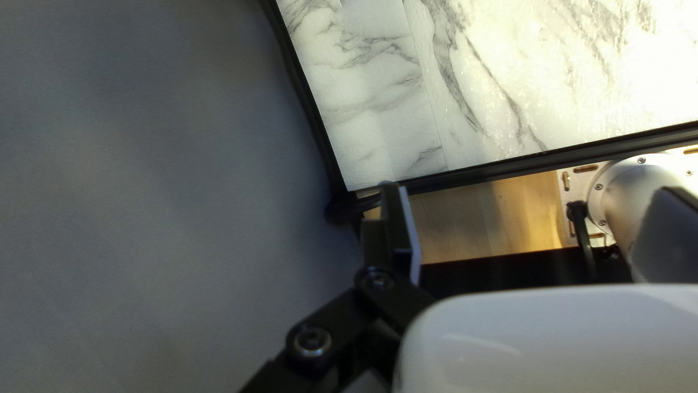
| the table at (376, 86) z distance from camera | 56.1 centimetres |
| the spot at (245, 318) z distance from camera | 43.0 centimetres |
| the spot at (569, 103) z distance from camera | 50.8 centimetres |
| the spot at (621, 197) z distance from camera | 48.0 centimetres |
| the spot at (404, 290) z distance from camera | 9.8 centimetres |
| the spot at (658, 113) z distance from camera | 48.7 centimetres |
